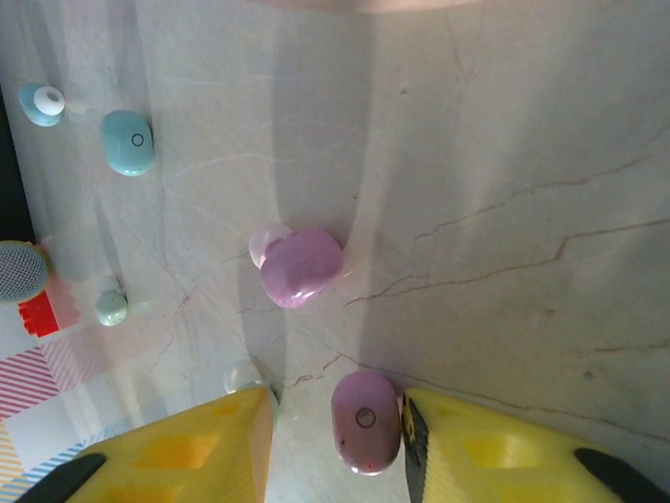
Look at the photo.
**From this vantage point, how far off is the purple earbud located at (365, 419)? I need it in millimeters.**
Approximately 87 millimeters.

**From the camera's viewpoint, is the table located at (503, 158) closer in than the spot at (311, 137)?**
yep

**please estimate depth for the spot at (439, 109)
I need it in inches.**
I'd say 2.6 inches.

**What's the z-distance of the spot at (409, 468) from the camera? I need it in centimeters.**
8.5 centimeters from the camera.

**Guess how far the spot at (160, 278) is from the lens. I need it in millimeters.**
That's 176 millimeters.

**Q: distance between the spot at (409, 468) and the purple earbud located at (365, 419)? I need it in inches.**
Roughly 0.5 inches.

